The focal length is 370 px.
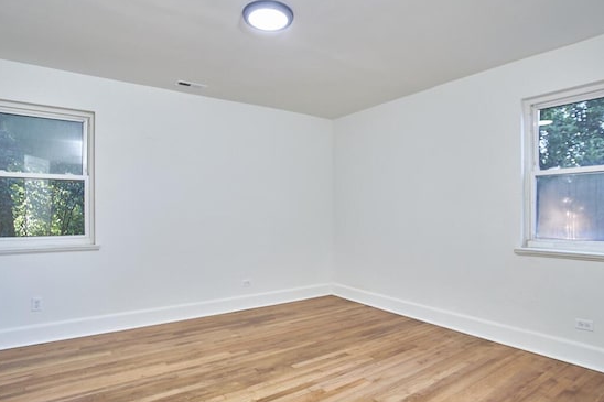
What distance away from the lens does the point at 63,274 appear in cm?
361

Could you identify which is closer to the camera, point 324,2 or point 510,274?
point 324,2

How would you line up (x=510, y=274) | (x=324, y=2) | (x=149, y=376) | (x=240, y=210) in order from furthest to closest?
(x=240, y=210), (x=510, y=274), (x=149, y=376), (x=324, y=2)

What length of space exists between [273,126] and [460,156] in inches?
93.0

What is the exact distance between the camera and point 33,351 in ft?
10.7

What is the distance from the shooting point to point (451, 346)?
10.9ft

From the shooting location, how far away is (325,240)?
5394 mm

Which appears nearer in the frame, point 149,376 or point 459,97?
point 149,376

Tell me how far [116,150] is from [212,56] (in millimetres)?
1500

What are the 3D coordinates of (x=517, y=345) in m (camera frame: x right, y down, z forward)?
(1.89, 1.26, 3.26)

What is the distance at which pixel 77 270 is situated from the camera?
3672 millimetres

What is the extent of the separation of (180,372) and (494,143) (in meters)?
3.34

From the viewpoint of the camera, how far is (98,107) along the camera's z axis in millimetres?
3769

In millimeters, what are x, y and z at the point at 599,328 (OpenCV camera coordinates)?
(2253, 967, 2804)

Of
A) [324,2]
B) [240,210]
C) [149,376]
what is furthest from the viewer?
[240,210]

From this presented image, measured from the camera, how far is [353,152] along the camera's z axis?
16.8 feet

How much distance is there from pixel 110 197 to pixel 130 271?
788mm

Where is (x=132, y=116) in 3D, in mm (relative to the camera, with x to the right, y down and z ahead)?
(-1778, -897, 3939)

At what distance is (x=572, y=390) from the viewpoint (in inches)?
98.7

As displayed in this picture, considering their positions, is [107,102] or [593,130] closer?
[593,130]

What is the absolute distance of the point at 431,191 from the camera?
4.06 metres

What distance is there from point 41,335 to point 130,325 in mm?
742

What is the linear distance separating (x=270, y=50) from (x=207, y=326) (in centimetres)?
280
